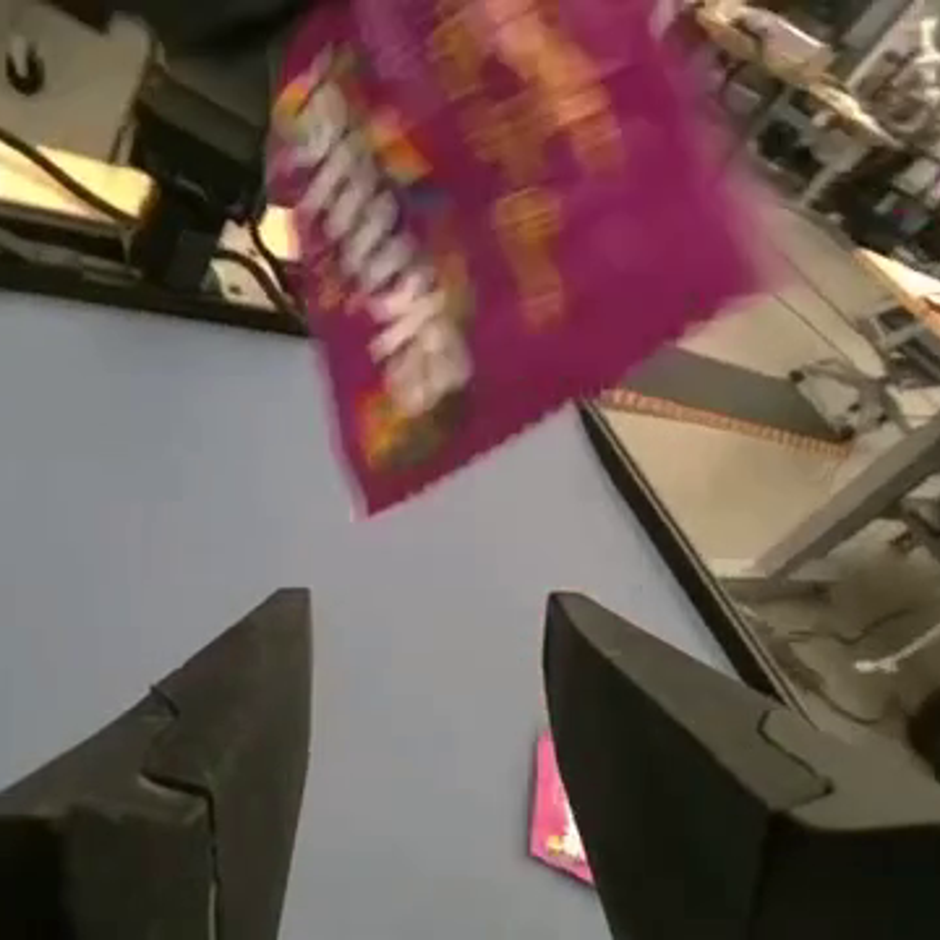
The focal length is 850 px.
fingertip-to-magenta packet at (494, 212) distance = 2.0in
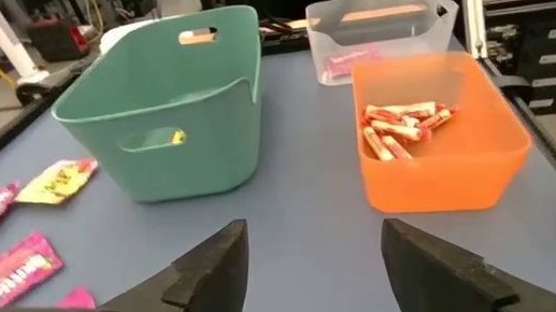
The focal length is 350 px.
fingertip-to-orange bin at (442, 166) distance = 7.5in
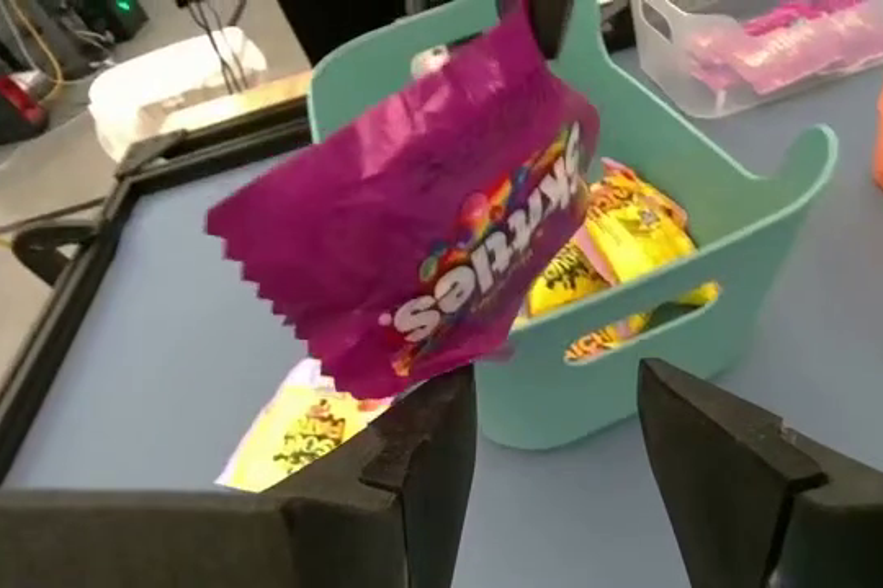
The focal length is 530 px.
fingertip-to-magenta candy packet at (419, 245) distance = 1.8in
